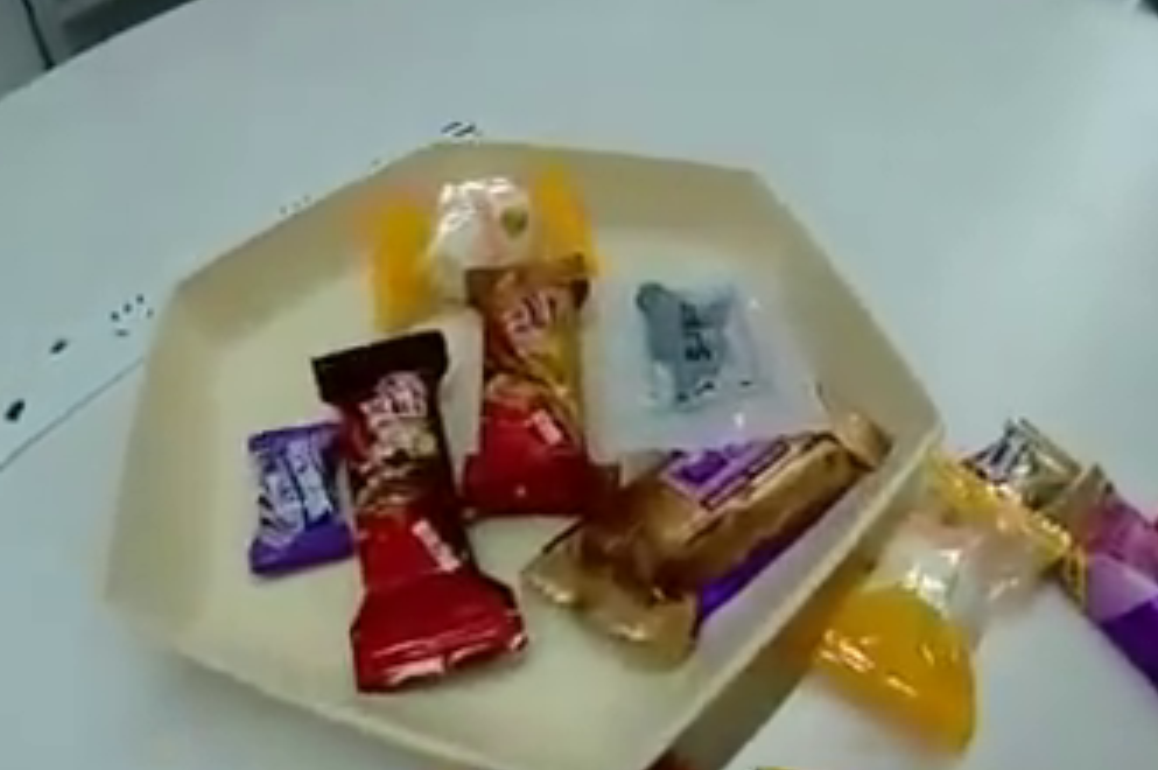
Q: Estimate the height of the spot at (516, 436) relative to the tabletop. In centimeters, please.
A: 1.9 centimetres
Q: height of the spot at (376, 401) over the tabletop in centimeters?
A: 1.8 centimetres
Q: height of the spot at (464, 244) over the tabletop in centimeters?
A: 2.4 centimetres
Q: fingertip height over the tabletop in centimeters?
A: 2.4 centimetres
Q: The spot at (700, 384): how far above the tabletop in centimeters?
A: 1.8 centimetres
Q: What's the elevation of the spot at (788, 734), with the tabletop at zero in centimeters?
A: 0.0 centimetres
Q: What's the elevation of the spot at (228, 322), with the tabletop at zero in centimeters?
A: 1.6 centimetres
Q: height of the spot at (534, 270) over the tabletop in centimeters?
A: 1.8 centimetres
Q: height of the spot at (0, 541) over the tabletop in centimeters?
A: 0.0 centimetres
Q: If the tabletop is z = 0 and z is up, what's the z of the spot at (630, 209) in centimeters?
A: 1.6 centimetres
